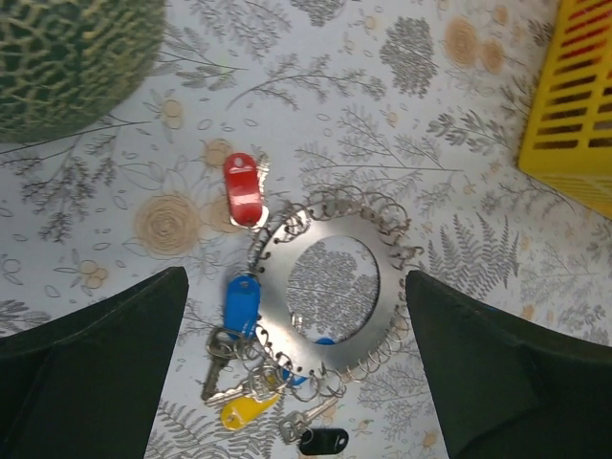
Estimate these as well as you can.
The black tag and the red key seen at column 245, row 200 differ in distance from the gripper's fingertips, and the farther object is the black tag.
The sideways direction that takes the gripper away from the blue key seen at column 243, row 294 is right.
